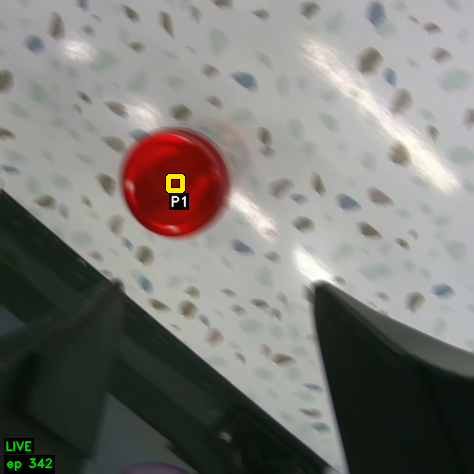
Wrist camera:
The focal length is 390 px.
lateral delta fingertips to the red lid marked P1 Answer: 0.024 m left
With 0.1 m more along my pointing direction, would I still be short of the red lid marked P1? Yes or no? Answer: No
